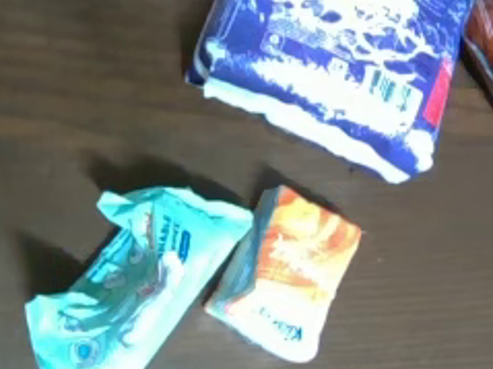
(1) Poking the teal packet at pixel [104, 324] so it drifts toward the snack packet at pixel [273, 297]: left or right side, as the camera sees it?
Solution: left
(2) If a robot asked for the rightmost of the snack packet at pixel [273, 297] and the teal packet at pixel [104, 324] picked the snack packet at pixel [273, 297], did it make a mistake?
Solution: no
